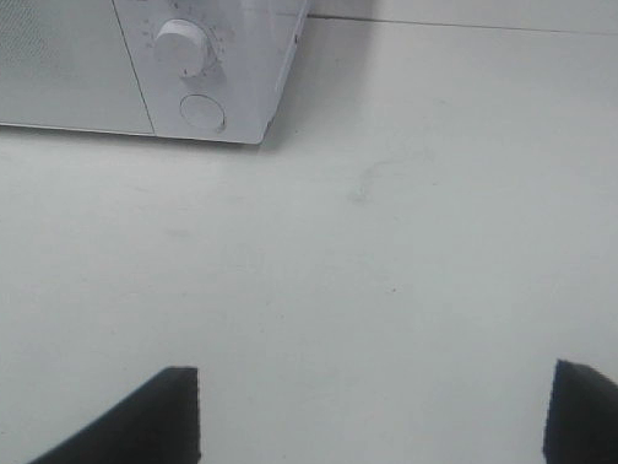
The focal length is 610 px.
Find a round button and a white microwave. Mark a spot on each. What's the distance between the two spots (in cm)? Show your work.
Round button: pixel (202, 112), depth ≈ 50.1 cm
White microwave: pixel (55, 53), depth ≈ 47.4 cm
Gap across the image ≈ 11.1 cm
Depth gap = 50.1 - 47.4 = 2.7 cm
Total distance = √(gap across the image² + depth gap²) = √(11.1² + 2.7²) = 11.4 cm
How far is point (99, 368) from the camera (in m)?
0.40
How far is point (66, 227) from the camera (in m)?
0.48
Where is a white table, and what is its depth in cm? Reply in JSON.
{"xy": [471, 225], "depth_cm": 49.1}
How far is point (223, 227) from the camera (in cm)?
48.2
